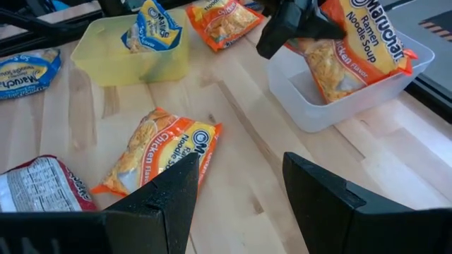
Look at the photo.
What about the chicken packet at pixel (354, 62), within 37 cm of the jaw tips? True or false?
true
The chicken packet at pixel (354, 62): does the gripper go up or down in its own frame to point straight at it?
up
